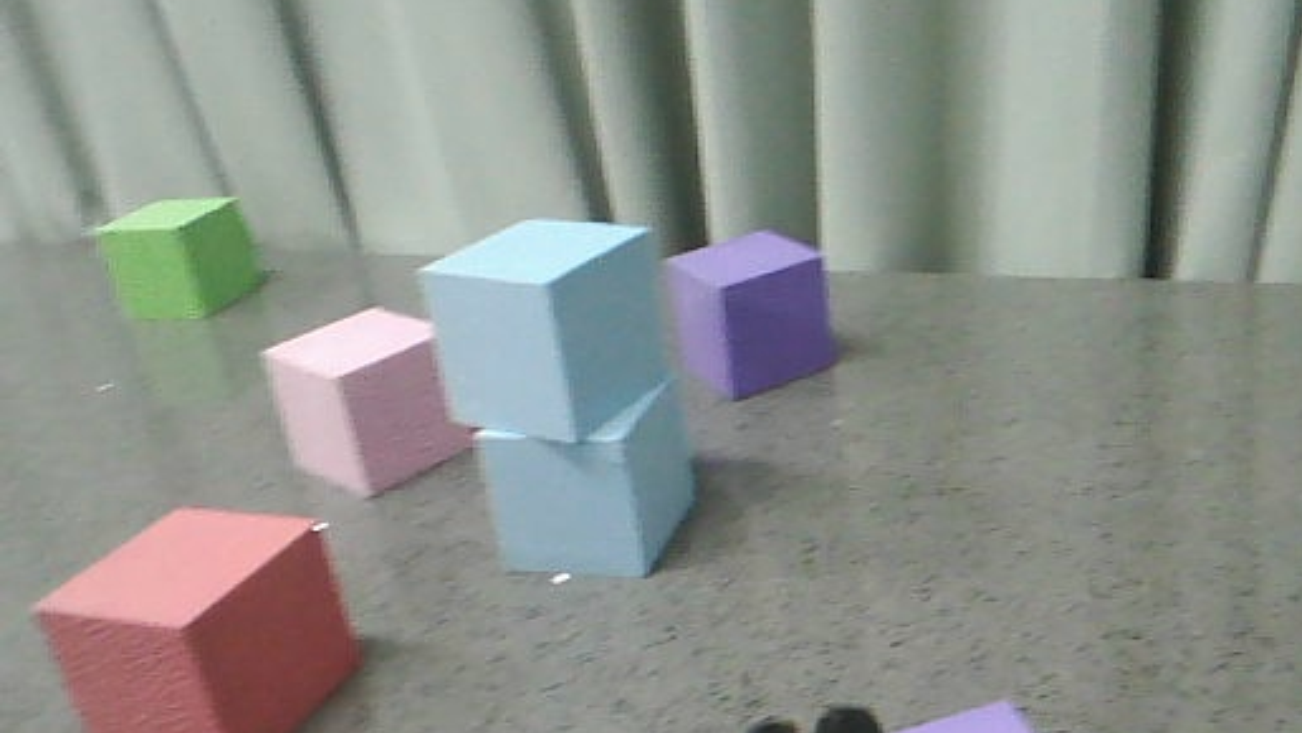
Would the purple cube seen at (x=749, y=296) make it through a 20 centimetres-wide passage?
yes
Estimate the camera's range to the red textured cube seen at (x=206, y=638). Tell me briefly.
Its depth is about 38.0 centimetres.
